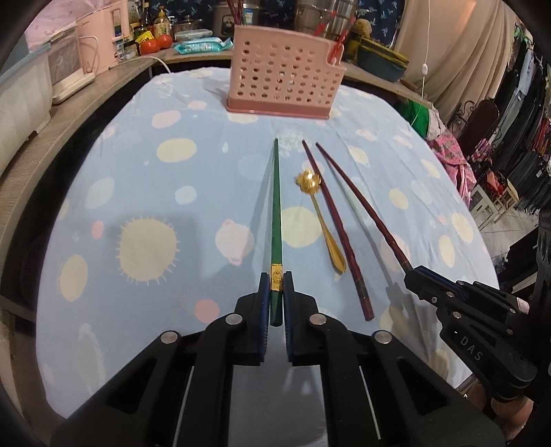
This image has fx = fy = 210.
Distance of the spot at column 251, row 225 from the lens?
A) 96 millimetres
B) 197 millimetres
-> B
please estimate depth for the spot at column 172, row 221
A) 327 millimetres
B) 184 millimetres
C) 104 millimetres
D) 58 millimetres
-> B
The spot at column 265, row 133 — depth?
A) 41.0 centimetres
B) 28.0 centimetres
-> B
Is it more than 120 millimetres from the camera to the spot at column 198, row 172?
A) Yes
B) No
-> A
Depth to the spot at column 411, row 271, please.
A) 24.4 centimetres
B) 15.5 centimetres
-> B
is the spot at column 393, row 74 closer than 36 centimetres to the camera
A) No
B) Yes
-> A
